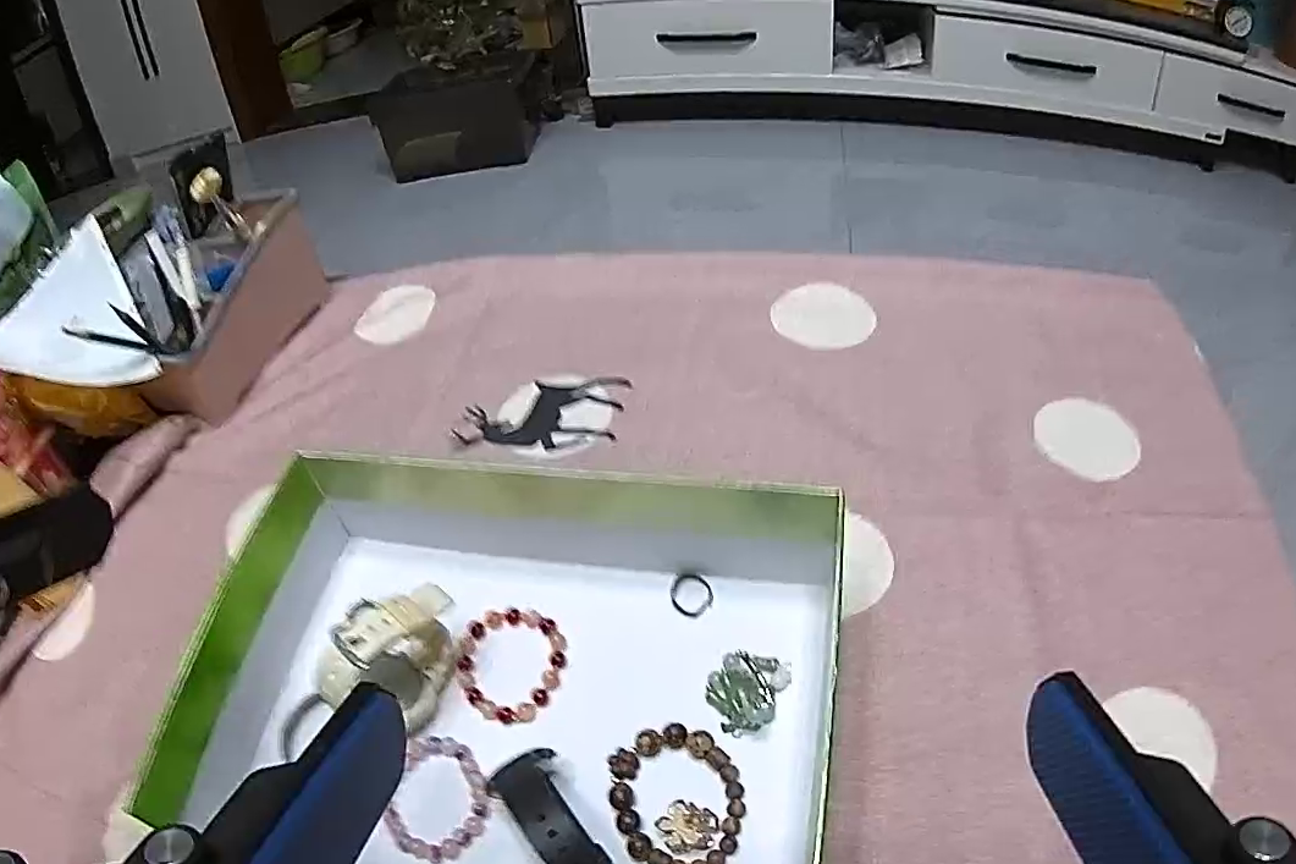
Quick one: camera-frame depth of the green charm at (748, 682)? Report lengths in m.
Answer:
Depth: 0.332 m.
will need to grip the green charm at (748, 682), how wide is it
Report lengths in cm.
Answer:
roughly 3.3 cm
